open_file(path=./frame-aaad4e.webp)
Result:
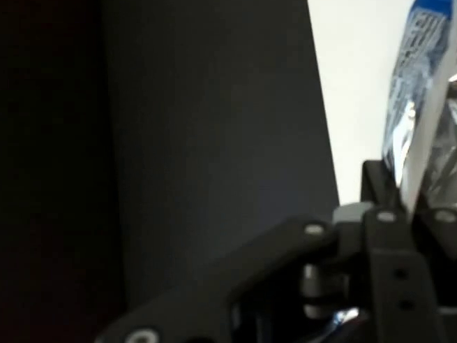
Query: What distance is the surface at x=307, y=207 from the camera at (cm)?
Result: The distance from the camera to the surface at x=307, y=207 is 51.6 centimetres.
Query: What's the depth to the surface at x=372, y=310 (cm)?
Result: From the viewpoint of this photo, the surface at x=372, y=310 is 8.6 centimetres away.
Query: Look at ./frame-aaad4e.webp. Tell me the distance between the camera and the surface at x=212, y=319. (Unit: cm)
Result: In camera coordinates, the surface at x=212, y=319 has a depth of 9.4 centimetres.
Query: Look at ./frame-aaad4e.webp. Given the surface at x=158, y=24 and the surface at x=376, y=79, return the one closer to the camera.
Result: Of the surface at x=158, y=24 and the surface at x=376, y=79, nearest the camera position is the surface at x=376, y=79.
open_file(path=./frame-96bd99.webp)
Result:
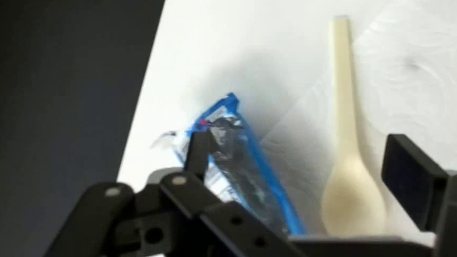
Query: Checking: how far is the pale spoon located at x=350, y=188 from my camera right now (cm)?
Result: The pale spoon located at x=350, y=188 lies at roughly 24.1 centimetres from the camera.
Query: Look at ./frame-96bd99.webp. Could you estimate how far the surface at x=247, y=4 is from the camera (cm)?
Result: The surface at x=247, y=4 sits 28.1 centimetres from the camera.
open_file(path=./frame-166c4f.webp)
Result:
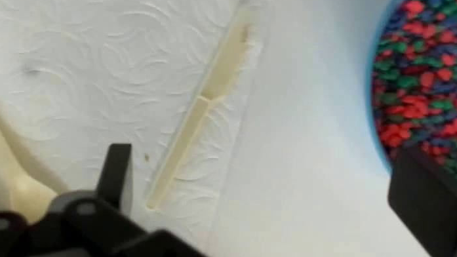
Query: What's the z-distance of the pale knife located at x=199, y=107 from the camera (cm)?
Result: In this image, the depth of the pale knife located at x=199, y=107 is roughly 32.1 centimetres.
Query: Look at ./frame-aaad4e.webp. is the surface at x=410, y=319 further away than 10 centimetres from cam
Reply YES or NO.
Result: NO
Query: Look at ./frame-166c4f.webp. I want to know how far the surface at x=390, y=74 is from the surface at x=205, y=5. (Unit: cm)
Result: The 3D distance between the surface at x=390, y=74 and the surface at x=205, y=5 comes to 12.3 centimetres.
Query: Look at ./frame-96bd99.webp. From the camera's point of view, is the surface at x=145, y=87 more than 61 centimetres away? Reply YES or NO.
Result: NO
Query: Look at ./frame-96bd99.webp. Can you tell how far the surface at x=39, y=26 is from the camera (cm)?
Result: The z-distance from the camera to the surface at x=39, y=26 is 59.0 centimetres.
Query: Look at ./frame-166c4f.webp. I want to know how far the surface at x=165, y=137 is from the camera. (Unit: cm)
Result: The depth at the surface at x=165, y=137 is 31.9 centimetres.
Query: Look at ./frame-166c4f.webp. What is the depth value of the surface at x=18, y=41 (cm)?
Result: Measured from the camera, the surface at x=18, y=41 is 29.9 centimetres away.
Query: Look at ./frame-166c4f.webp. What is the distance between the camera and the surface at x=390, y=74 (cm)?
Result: Along the camera's viewing axis, the surface at x=390, y=74 is 30.5 centimetres out.
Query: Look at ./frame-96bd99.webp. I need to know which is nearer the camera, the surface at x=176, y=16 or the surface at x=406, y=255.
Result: For the surface at x=176, y=16 versus the surface at x=406, y=255, closer to the camera is the surface at x=406, y=255.
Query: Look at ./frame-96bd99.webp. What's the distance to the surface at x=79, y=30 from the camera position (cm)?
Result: The z-distance from the camera to the surface at x=79, y=30 is 56.4 centimetres.
